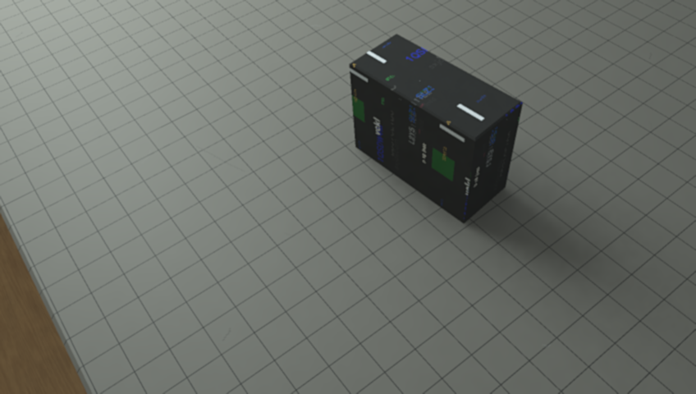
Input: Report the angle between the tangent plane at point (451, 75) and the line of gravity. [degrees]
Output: Roughly 90 degrees
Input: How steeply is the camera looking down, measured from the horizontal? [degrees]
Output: Roughly 50 degrees
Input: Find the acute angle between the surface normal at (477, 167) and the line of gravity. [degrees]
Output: Roughly 90 degrees
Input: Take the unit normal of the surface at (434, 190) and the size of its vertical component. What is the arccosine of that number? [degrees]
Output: Roughly 90 degrees
